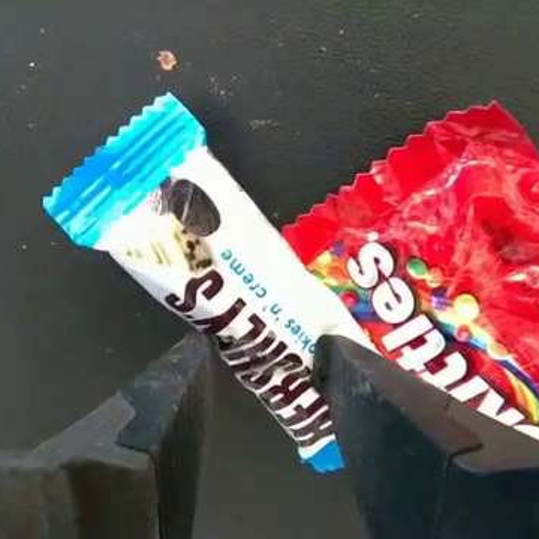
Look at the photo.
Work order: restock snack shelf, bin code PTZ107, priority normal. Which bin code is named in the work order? The bin code is PTZ107.
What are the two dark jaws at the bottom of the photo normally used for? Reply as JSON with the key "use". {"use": "gripping and picking up objects"}
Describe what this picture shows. A gripper's dark jaws are positioned around a wrapped Hershey's cookies 'n' creme bar, which lies next to a red Skittles packet on a dark surface.
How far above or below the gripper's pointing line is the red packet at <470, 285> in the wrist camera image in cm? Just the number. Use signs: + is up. 2.2
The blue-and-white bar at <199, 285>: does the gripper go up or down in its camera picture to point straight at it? up
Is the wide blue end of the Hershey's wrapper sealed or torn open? The wide blue end of the wrapper is sealed.
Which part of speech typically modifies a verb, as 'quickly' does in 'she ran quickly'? An adverb
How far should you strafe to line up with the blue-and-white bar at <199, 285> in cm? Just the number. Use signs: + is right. -1.7
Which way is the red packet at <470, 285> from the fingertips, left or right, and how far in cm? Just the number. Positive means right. 3.5
